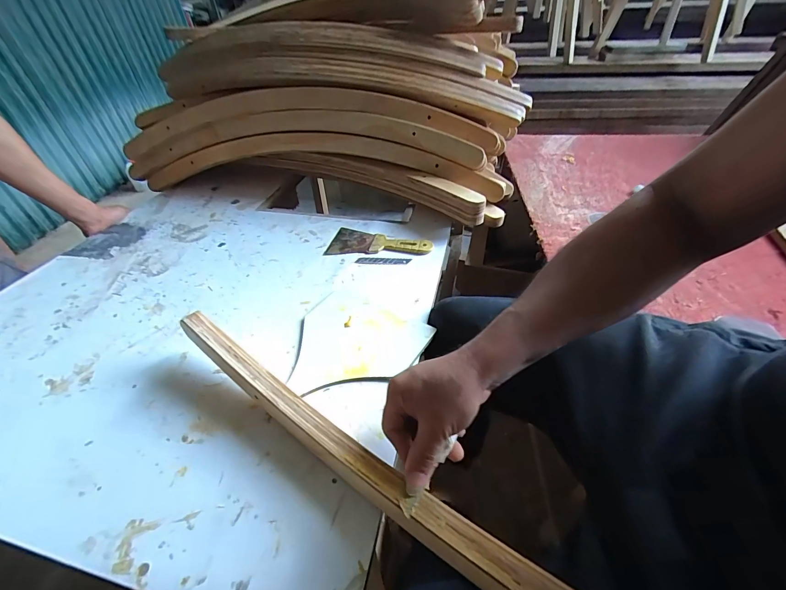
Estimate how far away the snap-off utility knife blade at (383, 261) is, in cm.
63.3
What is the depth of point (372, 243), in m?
0.666
